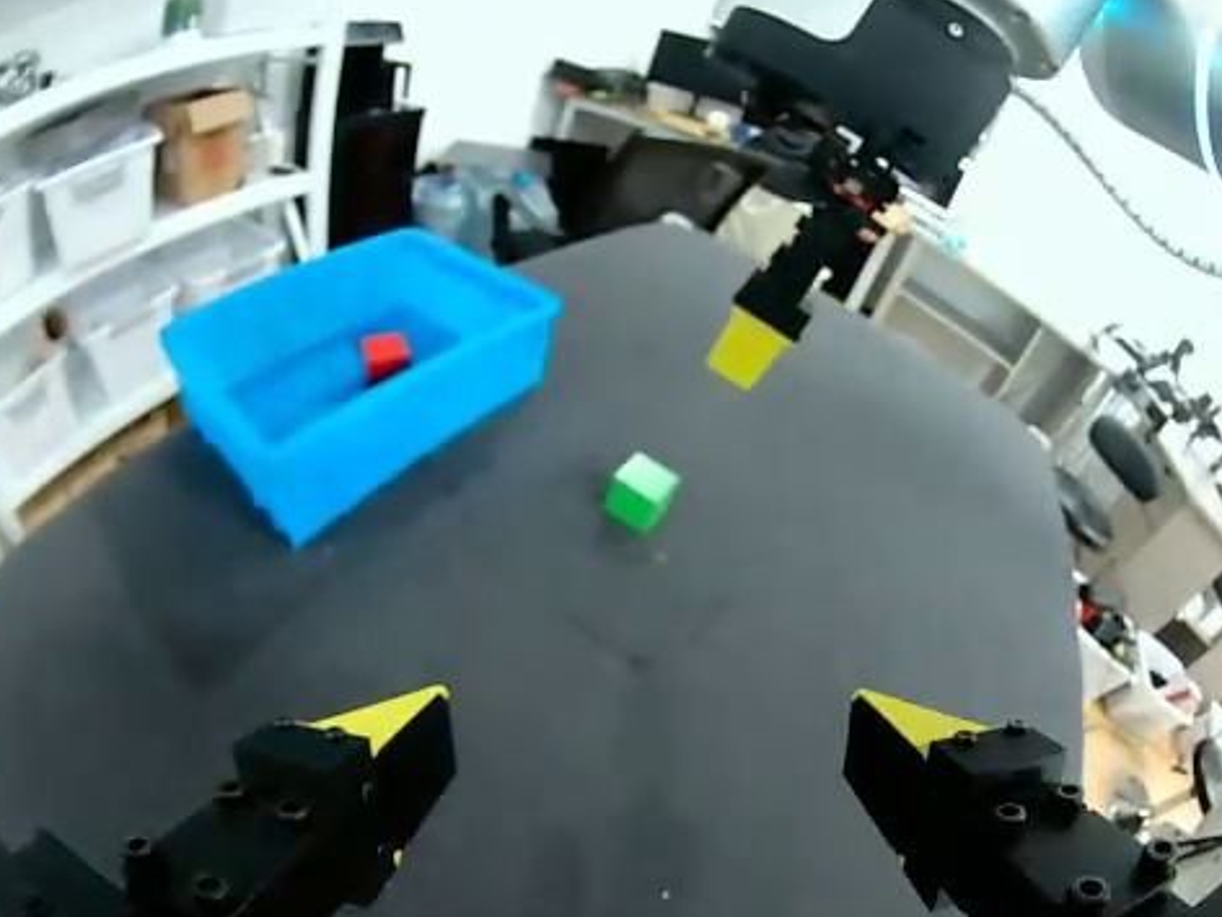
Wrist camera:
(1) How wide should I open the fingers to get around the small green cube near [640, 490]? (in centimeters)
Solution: Just about 3.6 centimeters.
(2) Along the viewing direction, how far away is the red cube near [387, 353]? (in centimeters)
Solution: I'd say 32.1 centimeters.
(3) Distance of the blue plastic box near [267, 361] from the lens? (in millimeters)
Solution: Depth: 314 millimeters.
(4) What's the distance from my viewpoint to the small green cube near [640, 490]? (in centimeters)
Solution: Around 31.1 centimeters.
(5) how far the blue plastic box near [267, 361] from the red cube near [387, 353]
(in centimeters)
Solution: Around 10.1 centimeters.
